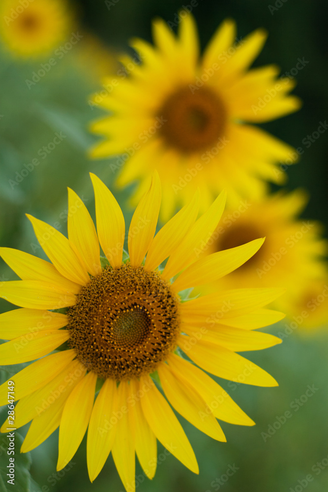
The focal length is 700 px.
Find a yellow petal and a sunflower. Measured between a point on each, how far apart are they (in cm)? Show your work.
Yellow petal: pixel (101, 428), depth ≈ 42.4 cm
Sunflower: pixel (196, 116), depth ≈ 59.0 cm
Difference across the image ≈ 23.0 cm
Depth difference = 59.0 − 42.4 = 16.6 cm
Straight-line distance = √(difference across the image² + depth difference²) = √(23.0² + 16.6²) = 28.4 cm
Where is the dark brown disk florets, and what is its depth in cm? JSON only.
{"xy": [124, 322], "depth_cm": 42.8}
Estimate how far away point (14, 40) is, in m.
0.733
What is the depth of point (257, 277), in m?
0.663
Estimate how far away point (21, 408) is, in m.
0.413
